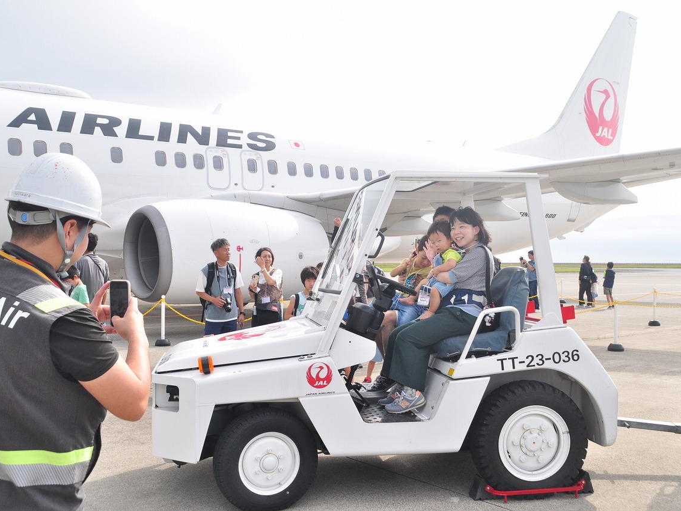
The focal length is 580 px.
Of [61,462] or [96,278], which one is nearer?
[61,462]

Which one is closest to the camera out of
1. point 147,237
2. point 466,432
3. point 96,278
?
point 466,432

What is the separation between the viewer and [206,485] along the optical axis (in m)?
3.89

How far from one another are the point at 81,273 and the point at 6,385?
497cm

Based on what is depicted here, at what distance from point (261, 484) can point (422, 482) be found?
1152mm

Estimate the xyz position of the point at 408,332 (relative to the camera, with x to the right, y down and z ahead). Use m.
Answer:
(0.45, 0.50, 3.82)

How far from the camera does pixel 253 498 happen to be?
338 cm

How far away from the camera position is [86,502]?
3.56 meters

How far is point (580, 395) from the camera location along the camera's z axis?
4.03 metres

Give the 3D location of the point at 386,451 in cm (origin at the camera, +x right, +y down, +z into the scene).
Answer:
(28, 121, 358)

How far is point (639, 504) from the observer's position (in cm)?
360

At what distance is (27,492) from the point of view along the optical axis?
4.96ft

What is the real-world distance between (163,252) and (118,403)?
751 cm

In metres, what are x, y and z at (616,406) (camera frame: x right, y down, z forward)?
(1.78, 0.97, 3.77)

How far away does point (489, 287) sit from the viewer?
396 cm

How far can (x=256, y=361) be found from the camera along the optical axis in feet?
11.8

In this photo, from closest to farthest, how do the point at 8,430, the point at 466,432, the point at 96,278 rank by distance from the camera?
the point at 8,430
the point at 466,432
the point at 96,278

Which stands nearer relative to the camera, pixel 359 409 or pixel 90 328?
pixel 90 328

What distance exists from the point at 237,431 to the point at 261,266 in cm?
358

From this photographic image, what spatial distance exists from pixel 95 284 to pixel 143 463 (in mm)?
2508

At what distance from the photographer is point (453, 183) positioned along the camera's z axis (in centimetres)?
429

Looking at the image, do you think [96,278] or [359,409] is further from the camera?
[96,278]

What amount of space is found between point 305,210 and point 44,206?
386 inches
